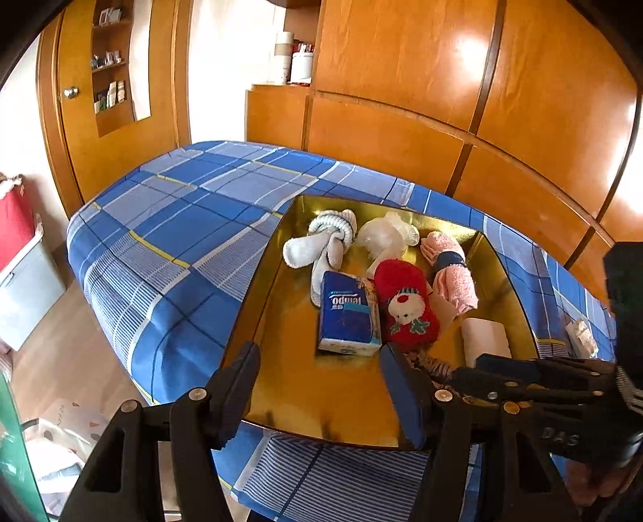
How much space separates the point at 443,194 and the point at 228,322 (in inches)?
20.10

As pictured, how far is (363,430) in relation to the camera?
0.165 m

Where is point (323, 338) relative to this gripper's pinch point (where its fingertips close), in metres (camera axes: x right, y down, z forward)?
(0.004, 0.012, 0.061)

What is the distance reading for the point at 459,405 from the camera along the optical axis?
0.214 feet

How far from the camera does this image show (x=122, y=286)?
0.744 ft

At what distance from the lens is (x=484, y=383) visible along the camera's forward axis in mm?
117

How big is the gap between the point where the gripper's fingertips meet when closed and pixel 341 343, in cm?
6.7

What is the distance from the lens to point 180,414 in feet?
0.198

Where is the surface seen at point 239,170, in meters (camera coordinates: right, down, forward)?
(-0.165, -0.227, 0.456)

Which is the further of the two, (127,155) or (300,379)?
(127,155)

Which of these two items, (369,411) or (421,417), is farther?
(369,411)

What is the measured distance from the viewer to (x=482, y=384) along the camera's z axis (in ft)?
0.385

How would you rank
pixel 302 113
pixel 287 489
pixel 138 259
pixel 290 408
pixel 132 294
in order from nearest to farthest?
1. pixel 287 489
2. pixel 290 408
3. pixel 132 294
4. pixel 138 259
5. pixel 302 113

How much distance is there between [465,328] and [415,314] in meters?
0.090

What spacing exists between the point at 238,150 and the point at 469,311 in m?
0.608

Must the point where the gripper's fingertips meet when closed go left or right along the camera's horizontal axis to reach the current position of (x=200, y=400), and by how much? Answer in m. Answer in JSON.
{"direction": "left", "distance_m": 0.039}

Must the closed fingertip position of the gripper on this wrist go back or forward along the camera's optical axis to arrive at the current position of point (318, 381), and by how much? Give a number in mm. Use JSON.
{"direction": "forward", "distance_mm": 62}

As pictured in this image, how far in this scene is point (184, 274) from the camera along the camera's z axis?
244 mm

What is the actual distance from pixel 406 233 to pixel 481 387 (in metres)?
0.204

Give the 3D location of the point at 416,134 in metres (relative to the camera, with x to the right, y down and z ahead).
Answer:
(0.209, -0.311, 0.431)

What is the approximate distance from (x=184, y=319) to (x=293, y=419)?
136mm

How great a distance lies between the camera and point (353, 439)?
16.0 cm

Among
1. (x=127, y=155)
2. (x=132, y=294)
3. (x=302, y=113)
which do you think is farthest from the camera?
(x=127, y=155)

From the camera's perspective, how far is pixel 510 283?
22.3cm

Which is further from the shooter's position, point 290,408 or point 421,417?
point 290,408

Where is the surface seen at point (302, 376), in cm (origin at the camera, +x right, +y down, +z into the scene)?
(-1.4, 8.0, 19.5)

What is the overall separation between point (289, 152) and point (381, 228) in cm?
40.7
